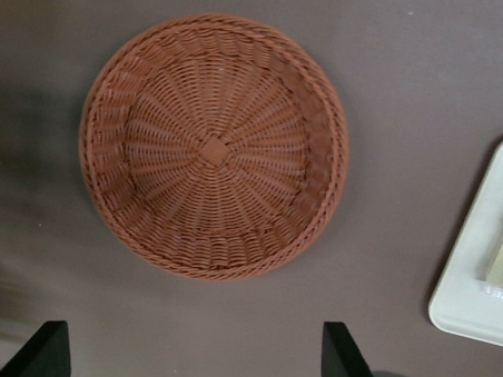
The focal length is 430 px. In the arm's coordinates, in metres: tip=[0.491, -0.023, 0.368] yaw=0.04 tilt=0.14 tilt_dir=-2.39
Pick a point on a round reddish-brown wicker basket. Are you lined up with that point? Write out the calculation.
Round reddish-brown wicker basket: at (214, 145)
Where the gripper would land: (251, 157)
Gap right in the image ~ -0.043 m
Gap up in the image ~ 0.014 m
Image right, in the arm's axes = (cos(yaw), sin(yaw)) = (cos(0.04), sin(0.04)) = (0.999, 0.040)
Image up, in the arm's axes = (-sin(yaw), cos(yaw)) = (-0.040, 0.999)
Move = gap right * image right + gap up * image up = -0.043 * (0.999, 0.040) + 0.014 * (-0.040, 0.999) = (-0.044, 0.012) m
Goal = tip + move = (0.491, -0.023) + (-0.044, 0.012) = (0.447, -0.011) m
Length of the move = sqrt((-0.044)**2 + 0.012**2) = 0.046 m
Lined up (within 0.02 m)? 0.046 >= 0.02, so no
